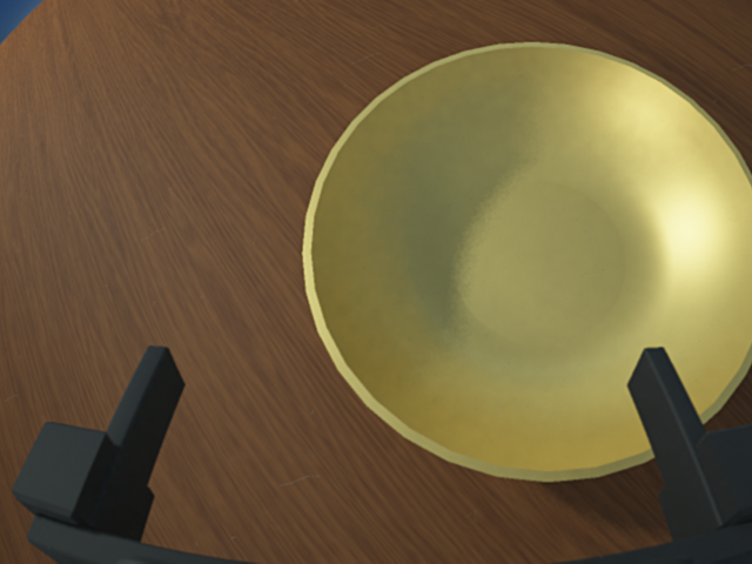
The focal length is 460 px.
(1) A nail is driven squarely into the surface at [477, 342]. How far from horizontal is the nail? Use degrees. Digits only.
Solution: 85
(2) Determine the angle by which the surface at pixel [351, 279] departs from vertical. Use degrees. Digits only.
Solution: 37
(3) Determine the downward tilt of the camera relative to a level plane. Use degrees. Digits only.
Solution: 65
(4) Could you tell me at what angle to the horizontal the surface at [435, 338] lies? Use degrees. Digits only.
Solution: 33
